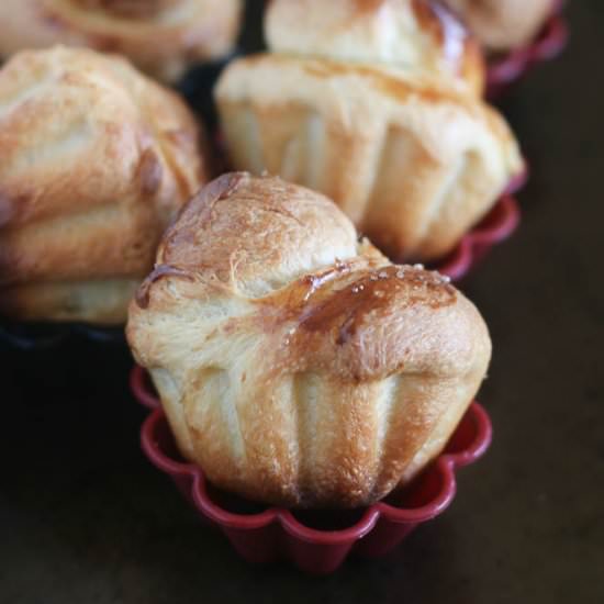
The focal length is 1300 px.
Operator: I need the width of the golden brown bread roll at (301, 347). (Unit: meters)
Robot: Roughly 0.070 m.
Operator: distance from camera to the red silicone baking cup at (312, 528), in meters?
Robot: Close to 0.272 m.
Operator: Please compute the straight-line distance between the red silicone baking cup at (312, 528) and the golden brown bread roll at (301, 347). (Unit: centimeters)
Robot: Close to 4.2 cm.
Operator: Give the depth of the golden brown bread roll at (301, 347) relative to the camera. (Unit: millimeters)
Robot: It's 254 mm away.
